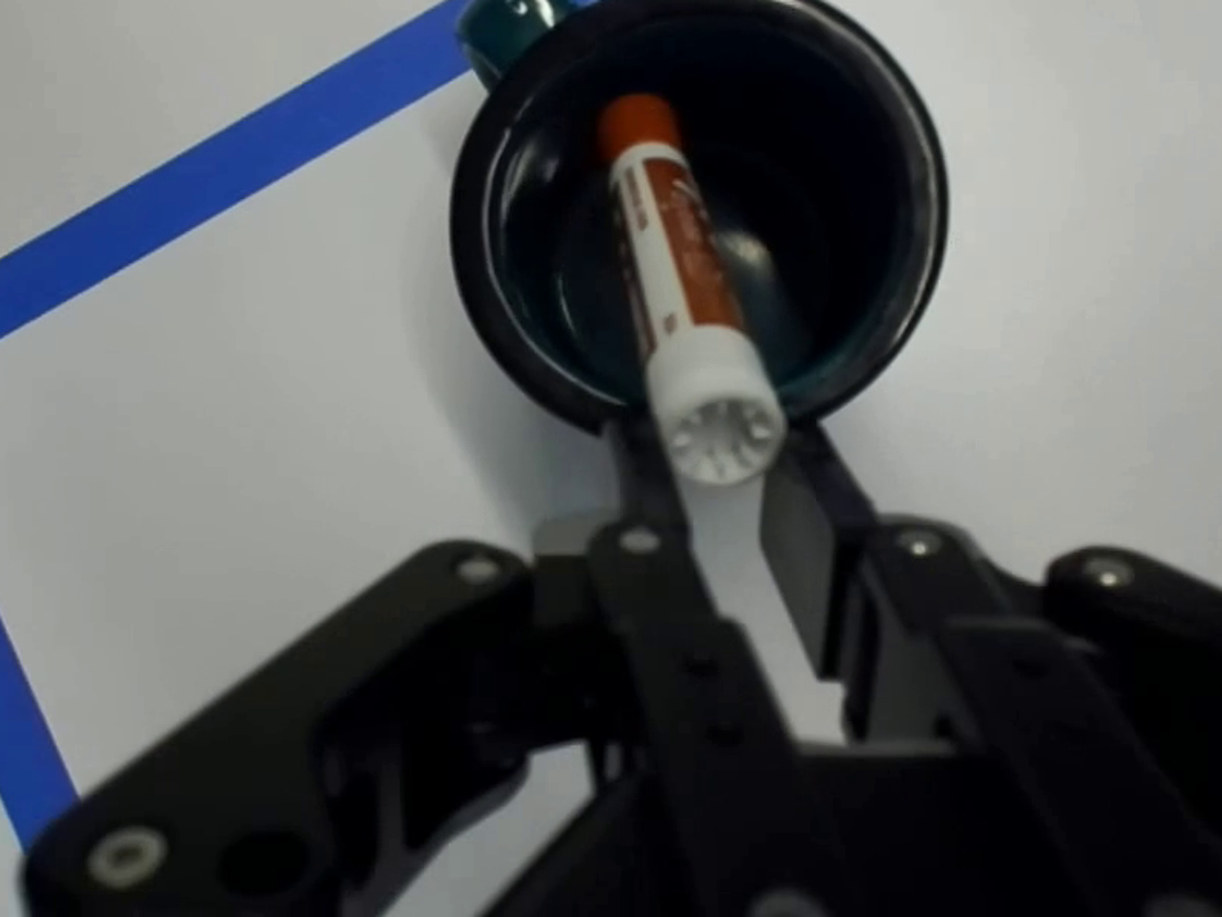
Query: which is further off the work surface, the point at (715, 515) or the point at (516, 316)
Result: The point at (516, 316)
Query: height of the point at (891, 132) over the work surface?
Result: 9.2 cm
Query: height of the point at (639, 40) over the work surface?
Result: 8.7 cm
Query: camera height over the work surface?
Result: 32.5 cm
